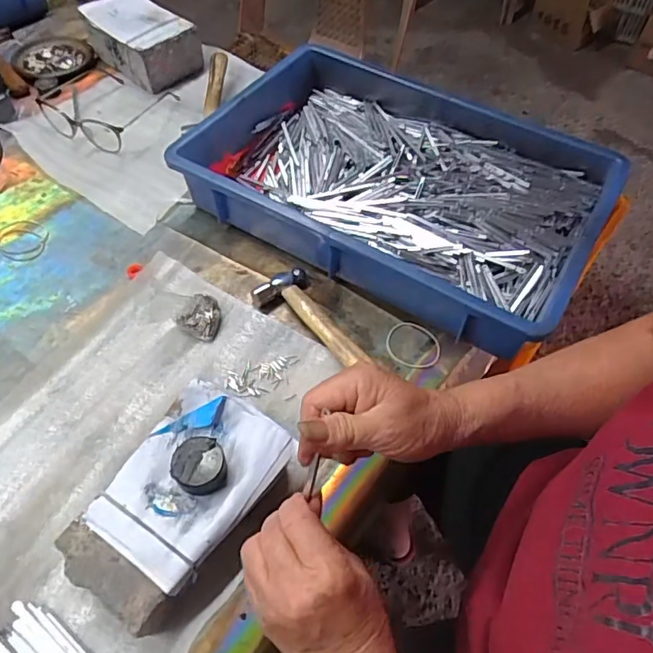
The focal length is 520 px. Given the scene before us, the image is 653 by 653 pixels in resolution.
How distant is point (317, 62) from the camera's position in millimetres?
653

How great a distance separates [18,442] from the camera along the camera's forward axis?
1.409 feet

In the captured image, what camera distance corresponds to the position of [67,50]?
758 mm

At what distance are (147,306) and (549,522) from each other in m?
0.360

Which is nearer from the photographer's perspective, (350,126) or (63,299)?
(63,299)

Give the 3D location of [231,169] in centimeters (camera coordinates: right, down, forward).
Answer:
(-11.5, -19.1, 63.7)

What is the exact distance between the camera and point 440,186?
1.889 ft

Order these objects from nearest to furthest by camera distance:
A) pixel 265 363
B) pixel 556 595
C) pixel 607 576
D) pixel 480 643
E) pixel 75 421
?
pixel 607 576, pixel 556 595, pixel 480 643, pixel 75 421, pixel 265 363

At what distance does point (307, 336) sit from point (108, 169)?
0.347 metres

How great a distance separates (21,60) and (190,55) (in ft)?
0.814

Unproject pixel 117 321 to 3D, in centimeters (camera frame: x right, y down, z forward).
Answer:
(-20.3, -0.4, 50.9)

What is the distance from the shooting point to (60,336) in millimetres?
509

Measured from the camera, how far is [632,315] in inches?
44.38

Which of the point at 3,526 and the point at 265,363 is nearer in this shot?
the point at 3,526

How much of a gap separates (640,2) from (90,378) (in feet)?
5.712

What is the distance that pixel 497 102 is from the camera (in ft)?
5.021

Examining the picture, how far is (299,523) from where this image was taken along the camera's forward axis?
299mm

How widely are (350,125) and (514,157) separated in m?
0.202

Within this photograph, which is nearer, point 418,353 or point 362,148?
point 418,353

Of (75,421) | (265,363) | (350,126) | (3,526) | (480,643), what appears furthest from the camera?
(350,126)

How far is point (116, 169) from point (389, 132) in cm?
33.7

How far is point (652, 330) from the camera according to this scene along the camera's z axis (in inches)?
14.06

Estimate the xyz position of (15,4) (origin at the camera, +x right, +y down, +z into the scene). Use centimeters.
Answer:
(-46.2, -47.8, 77.8)
